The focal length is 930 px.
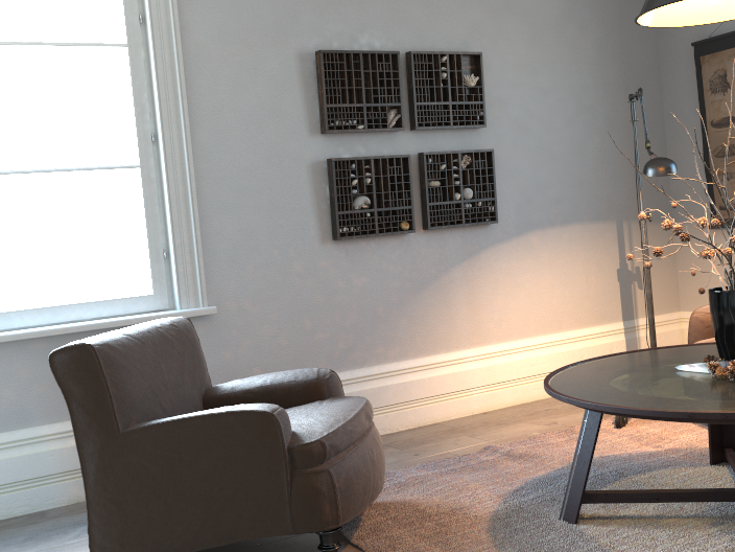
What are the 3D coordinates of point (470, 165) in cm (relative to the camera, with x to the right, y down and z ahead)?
(57, -61, 510)

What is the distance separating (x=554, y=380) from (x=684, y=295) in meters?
3.05

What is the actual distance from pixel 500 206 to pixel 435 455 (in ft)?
5.31

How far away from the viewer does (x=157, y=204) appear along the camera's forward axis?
4327mm

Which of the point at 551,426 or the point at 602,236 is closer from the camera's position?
the point at 551,426

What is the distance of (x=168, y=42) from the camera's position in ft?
14.1

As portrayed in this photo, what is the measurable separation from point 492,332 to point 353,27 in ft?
6.03

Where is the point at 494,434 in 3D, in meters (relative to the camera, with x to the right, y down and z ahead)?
(0.63, 0.78, 4.58)

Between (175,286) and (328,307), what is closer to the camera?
(175,286)

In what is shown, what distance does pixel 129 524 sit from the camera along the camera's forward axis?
9.70ft

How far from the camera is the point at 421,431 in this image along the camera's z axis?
15.8ft

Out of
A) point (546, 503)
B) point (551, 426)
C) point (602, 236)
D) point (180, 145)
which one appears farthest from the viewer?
point (602, 236)

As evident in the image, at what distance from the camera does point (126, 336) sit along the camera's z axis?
3170mm

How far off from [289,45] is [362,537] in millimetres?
2524

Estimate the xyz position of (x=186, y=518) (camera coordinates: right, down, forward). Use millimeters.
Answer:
(-566, 755, 2915)

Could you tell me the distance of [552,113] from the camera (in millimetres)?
5438

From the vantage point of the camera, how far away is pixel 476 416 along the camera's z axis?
504 cm

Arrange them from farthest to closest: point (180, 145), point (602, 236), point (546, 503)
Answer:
point (602, 236), point (180, 145), point (546, 503)

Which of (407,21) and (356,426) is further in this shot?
(407,21)

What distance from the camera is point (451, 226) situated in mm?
5015

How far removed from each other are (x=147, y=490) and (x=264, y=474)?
39cm

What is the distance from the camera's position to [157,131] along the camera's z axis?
14.2 ft

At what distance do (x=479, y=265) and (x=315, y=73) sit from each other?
1.40 meters
